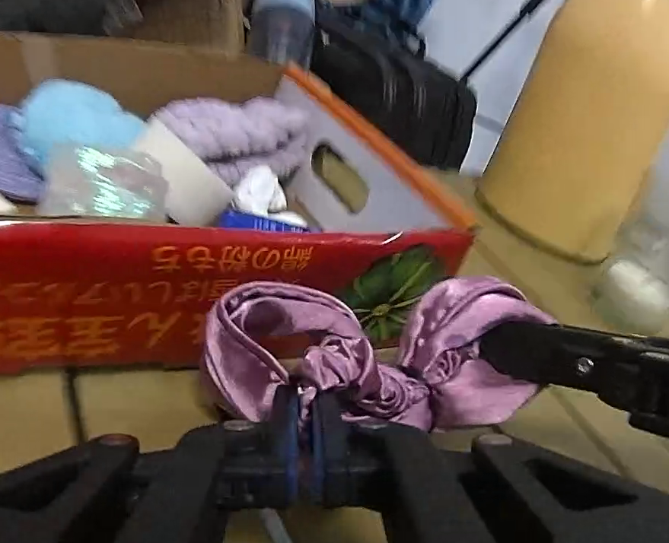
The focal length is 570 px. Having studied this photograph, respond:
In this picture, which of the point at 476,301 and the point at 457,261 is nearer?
the point at 476,301

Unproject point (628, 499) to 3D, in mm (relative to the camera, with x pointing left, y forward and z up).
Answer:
(-44, 72, -34)

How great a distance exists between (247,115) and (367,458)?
11.18 inches

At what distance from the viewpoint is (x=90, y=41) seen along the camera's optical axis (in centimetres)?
31.9

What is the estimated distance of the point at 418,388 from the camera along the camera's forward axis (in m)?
0.190

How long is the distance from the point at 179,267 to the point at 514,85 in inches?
48.94

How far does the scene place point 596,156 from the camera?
16.02 inches

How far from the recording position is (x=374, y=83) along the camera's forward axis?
1.586 ft

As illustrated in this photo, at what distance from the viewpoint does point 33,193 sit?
0.869 feet

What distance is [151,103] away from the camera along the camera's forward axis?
36.1 centimetres

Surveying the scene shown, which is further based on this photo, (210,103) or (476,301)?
(210,103)

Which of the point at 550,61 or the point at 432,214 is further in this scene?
the point at 550,61

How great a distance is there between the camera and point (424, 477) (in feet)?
0.270

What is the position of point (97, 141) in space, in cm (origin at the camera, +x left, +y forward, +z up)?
(12.6, 28.0, 7.0)

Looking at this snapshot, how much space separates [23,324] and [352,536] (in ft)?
0.432

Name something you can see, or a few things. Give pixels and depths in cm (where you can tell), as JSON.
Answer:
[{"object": "red cardboard box", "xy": [125, 299], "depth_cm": 18.1}, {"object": "purple satin bow scrunchie", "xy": [371, 360]}, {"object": "tall yellow thermos", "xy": [606, 109], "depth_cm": 39.0}]

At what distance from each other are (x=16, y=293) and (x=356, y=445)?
0.118 m

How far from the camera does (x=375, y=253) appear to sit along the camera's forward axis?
22.0 centimetres
